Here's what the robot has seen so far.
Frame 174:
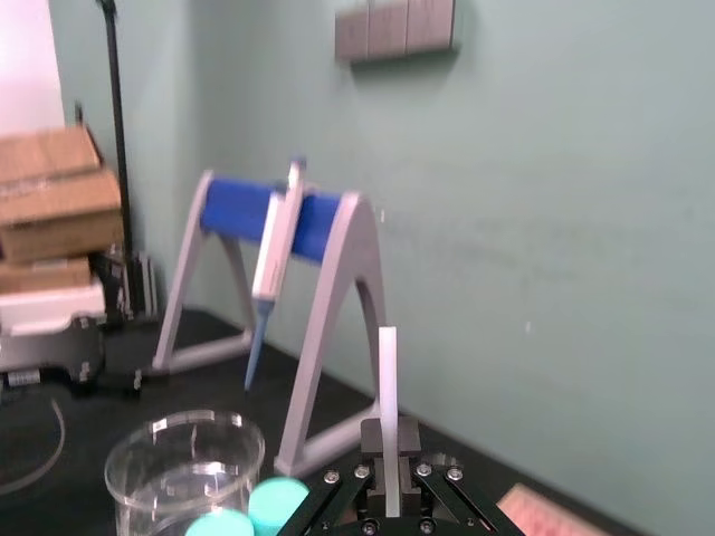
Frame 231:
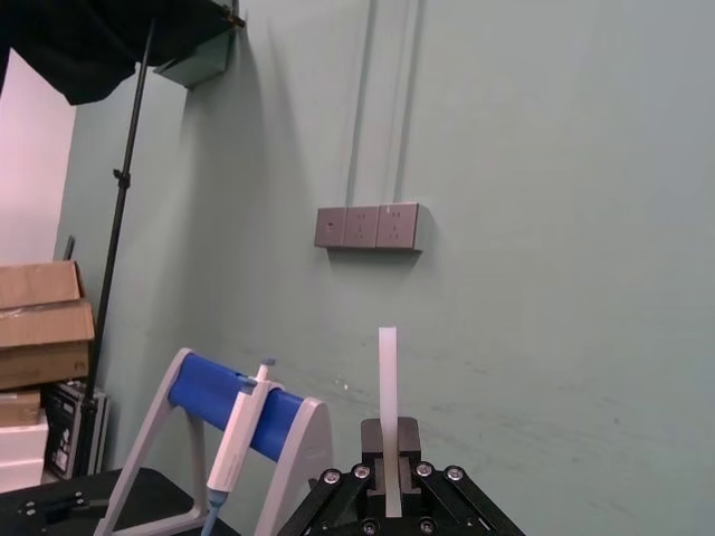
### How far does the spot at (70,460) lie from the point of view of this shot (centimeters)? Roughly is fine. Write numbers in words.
One hundred forty-eight centimetres

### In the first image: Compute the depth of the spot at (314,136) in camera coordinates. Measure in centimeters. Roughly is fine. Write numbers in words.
Ninety-six centimetres

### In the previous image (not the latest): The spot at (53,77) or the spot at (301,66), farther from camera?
The spot at (53,77)

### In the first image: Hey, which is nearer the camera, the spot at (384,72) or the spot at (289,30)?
The spot at (384,72)

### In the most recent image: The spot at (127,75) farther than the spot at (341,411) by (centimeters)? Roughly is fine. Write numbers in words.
Twenty-four centimetres

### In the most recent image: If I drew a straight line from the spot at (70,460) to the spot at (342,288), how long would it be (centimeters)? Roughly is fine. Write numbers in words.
One hundred twenty-five centimetres

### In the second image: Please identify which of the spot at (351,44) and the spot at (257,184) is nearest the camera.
The spot at (351,44)

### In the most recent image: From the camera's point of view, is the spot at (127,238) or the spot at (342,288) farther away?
The spot at (127,238)

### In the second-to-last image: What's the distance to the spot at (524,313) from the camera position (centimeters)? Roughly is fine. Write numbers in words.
Seventy centimetres

